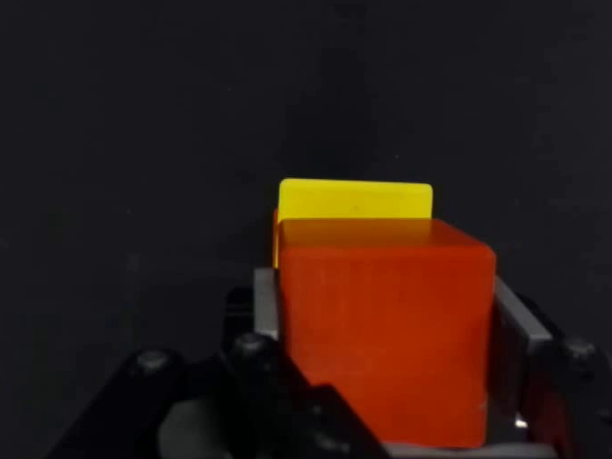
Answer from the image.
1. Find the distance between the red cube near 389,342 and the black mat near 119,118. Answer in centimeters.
20.6 cm.
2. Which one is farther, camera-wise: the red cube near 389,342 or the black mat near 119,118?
The black mat.
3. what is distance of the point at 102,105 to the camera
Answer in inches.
12.3 in.
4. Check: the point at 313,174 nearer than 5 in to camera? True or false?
False.
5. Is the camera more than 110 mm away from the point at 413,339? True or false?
True.
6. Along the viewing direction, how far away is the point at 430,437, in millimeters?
163 mm.
